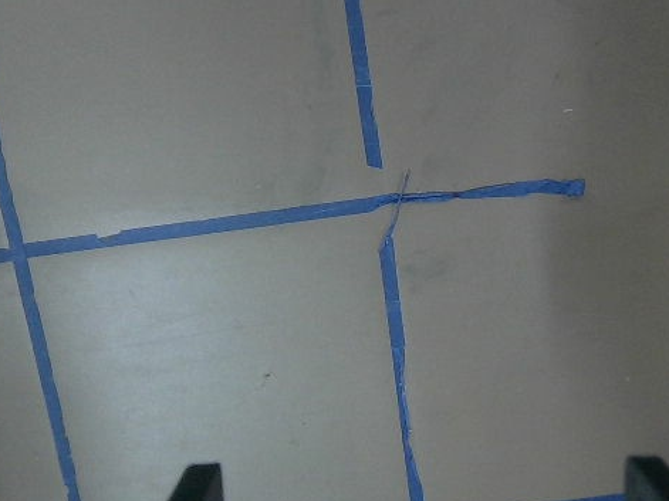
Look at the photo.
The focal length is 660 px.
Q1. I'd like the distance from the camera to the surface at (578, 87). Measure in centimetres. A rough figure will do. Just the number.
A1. 42

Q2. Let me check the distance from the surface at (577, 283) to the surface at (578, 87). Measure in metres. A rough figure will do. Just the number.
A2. 0.13

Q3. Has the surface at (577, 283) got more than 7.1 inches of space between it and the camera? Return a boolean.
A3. True

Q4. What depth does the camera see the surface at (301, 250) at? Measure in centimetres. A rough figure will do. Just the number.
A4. 44

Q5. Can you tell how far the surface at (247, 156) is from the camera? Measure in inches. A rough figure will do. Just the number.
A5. 17

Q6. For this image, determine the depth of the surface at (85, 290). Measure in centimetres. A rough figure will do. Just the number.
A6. 46

